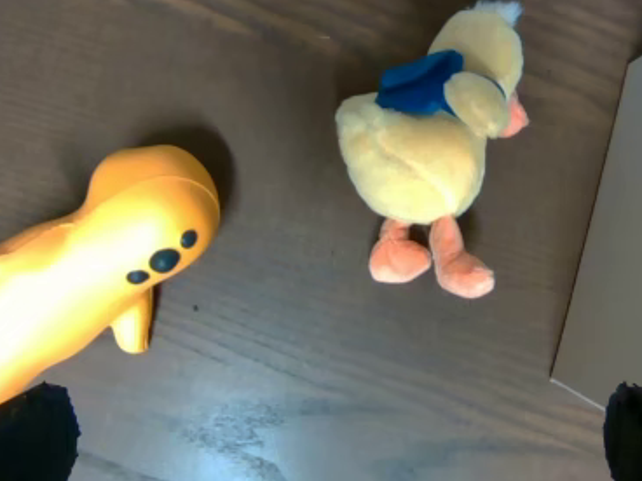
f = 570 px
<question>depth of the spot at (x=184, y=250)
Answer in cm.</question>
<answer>25.7 cm</answer>
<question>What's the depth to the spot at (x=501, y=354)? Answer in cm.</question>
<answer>31.3 cm</answer>
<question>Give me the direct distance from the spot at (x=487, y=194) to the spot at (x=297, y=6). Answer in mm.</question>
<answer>150 mm</answer>
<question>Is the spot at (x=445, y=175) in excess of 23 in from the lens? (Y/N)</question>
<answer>N</answer>
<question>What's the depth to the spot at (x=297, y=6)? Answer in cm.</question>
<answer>31.4 cm</answer>
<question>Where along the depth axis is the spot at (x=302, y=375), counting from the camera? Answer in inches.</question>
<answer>12.3 in</answer>
